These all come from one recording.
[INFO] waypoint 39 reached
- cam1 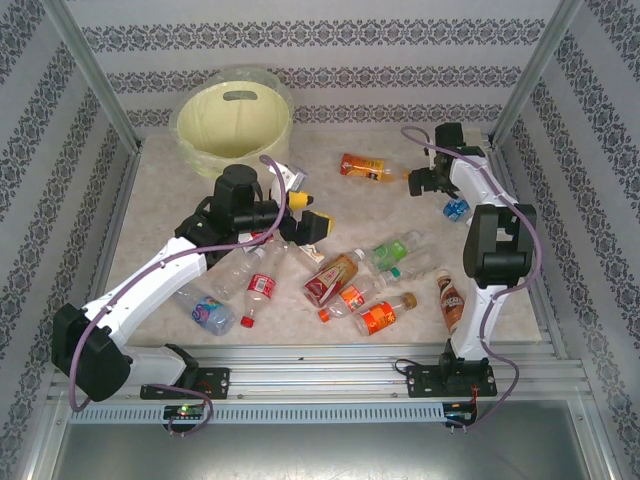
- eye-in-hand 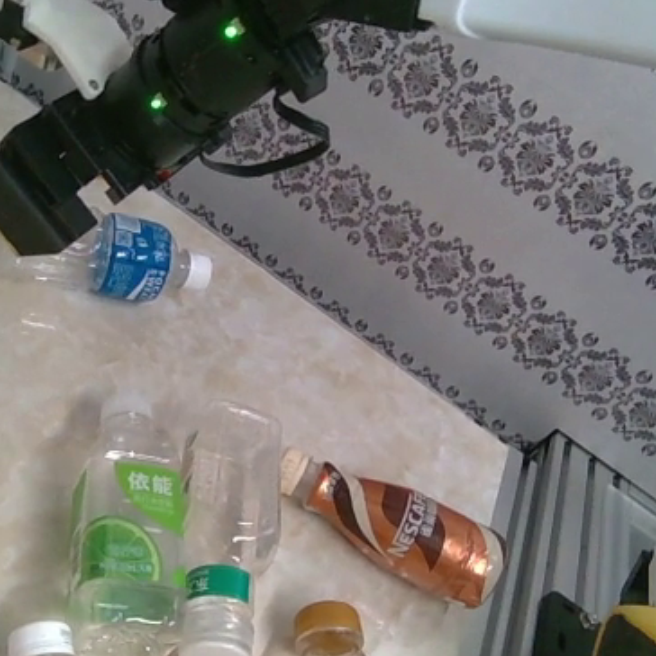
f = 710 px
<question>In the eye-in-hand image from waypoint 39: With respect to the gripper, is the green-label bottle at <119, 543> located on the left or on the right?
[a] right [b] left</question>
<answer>b</answer>
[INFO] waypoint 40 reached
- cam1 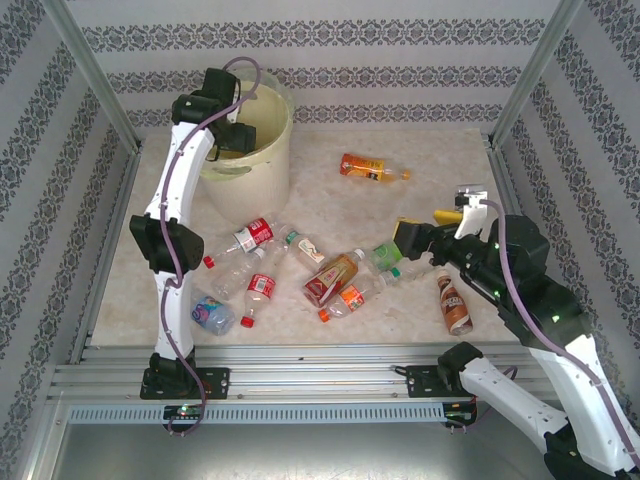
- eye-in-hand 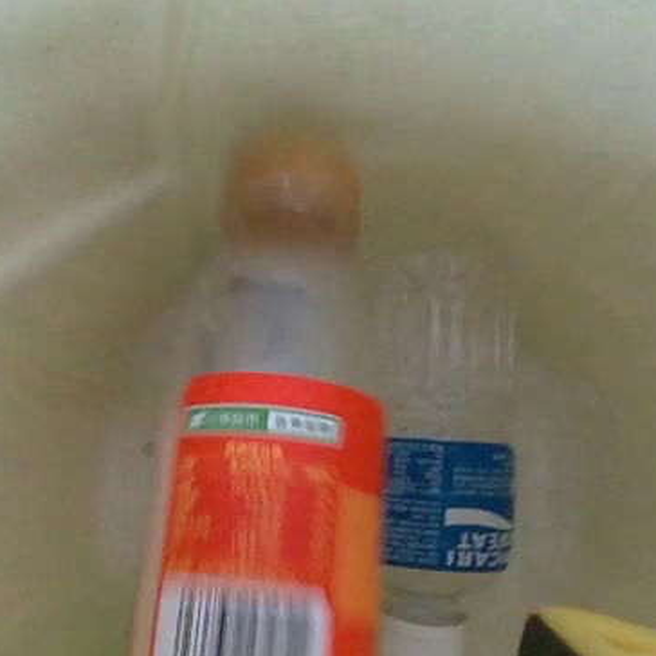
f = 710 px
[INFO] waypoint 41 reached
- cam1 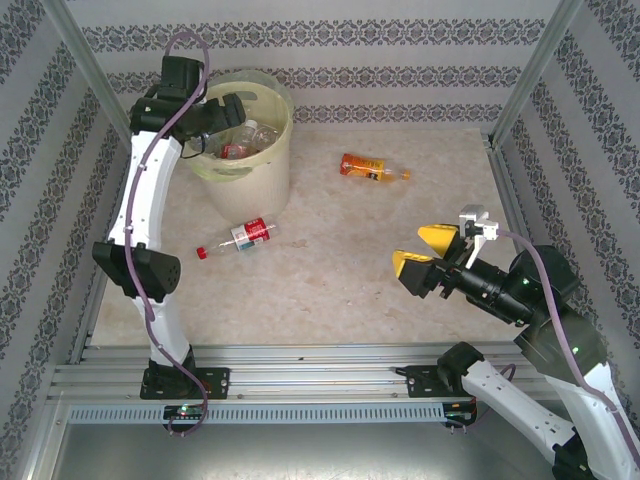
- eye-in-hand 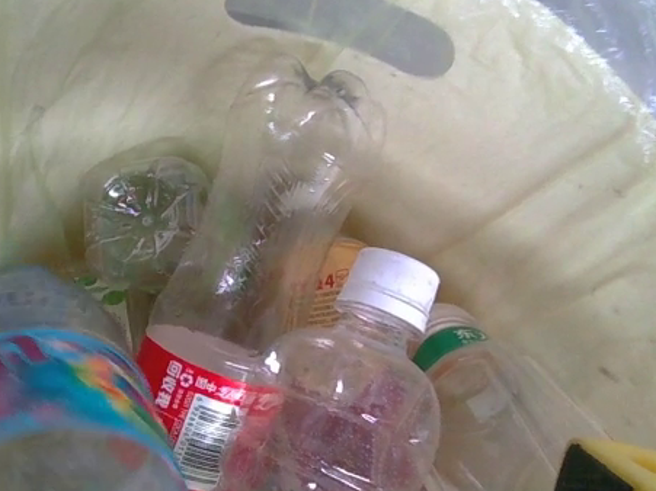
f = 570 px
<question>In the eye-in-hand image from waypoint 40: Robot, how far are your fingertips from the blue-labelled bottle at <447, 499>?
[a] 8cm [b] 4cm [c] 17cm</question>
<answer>c</answer>
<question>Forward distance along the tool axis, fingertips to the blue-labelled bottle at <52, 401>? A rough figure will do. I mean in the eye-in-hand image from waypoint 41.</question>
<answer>4cm</answer>
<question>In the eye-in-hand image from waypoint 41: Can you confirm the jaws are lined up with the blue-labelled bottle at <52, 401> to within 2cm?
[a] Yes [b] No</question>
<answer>b</answer>
